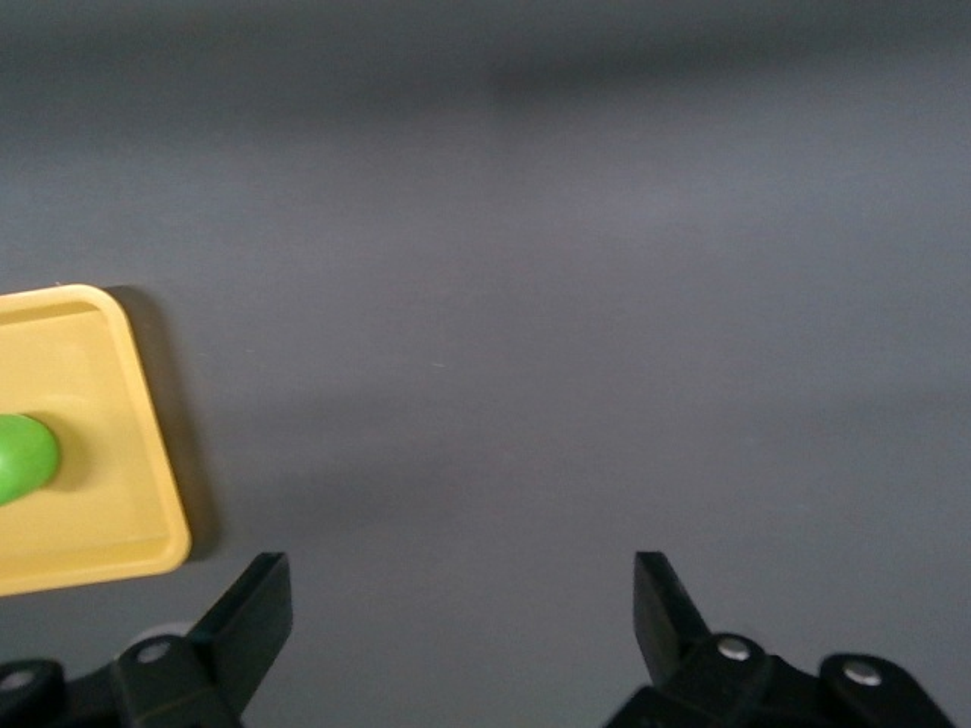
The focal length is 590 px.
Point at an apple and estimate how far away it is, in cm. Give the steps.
Pixel: (25, 460)
Edge pixels: (30, 417), (30, 492)
Span in the image = 492 − 417 = 75 px
Actual span ≈ 6.5 cm
Depth = focal length × actual span / span in the image = 590 × 6.5 / 75 = 51.1 cm
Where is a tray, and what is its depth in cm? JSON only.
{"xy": [93, 554], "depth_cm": 55.3}
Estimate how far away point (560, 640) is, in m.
0.585
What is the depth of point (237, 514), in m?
0.554
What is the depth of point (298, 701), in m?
0.598
